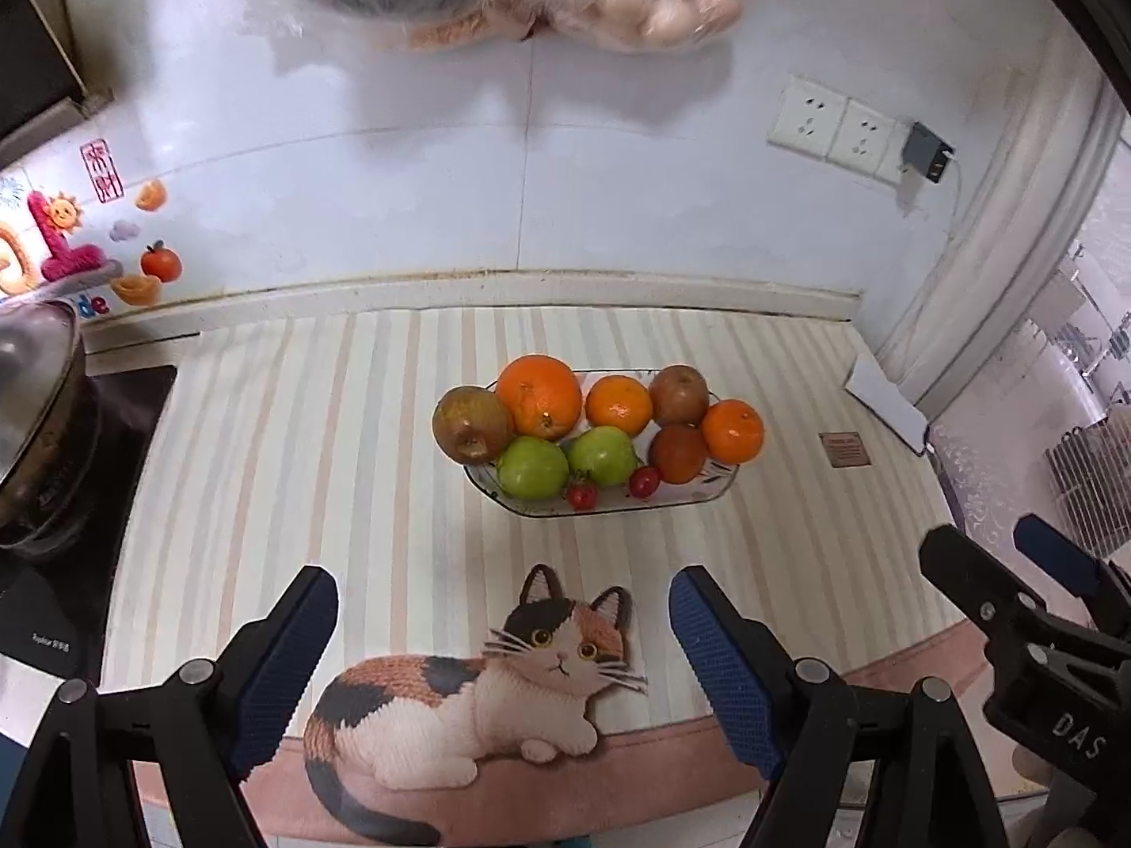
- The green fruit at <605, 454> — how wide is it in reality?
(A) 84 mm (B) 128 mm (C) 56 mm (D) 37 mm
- C
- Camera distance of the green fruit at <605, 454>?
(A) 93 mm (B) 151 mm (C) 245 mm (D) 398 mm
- D
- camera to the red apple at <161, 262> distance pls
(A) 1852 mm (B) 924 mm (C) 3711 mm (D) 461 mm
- D
